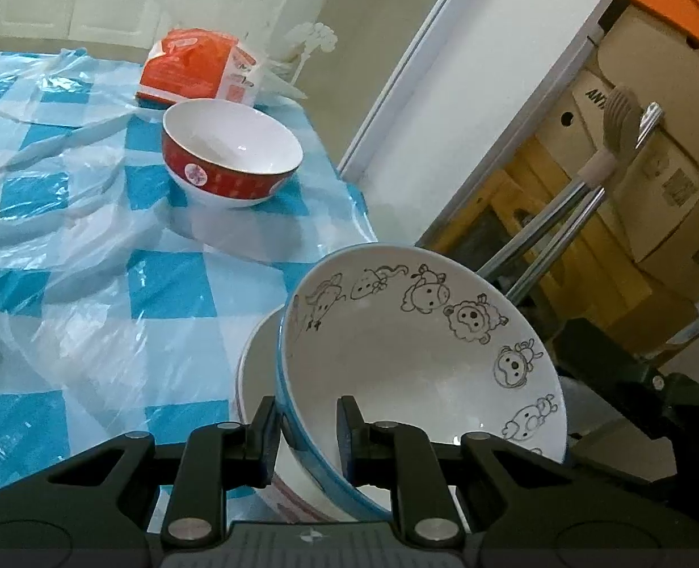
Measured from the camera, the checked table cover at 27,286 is 172 millimetres away.
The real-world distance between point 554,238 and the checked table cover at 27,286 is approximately 408 millimetres.
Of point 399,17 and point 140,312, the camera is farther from point 399,17.
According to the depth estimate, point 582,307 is 365 millimetres from the camera.
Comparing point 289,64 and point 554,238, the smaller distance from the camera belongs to point 554,238.
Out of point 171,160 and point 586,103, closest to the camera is point 171,160.
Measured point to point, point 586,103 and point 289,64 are 380 millimetres apart.
